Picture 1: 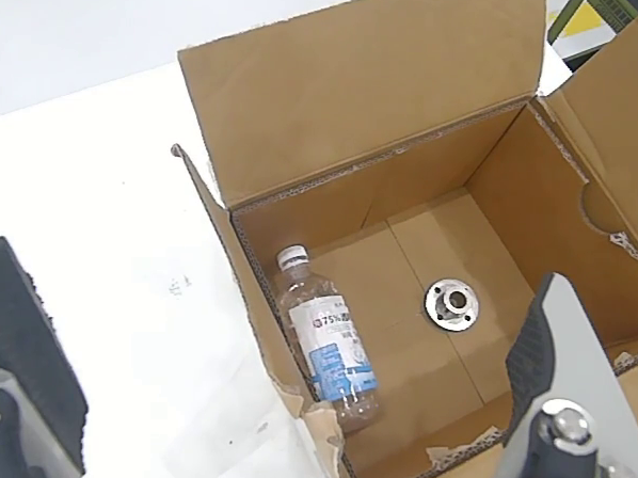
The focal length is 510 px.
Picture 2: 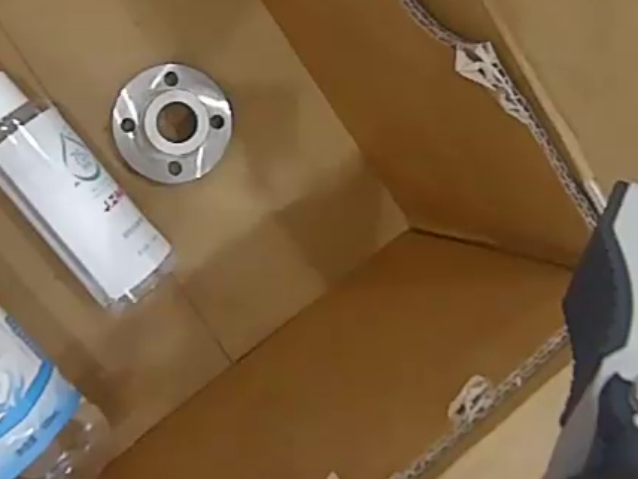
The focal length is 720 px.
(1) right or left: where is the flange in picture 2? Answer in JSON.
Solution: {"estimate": "left"}
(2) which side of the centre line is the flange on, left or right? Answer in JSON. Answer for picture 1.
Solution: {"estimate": "right"}
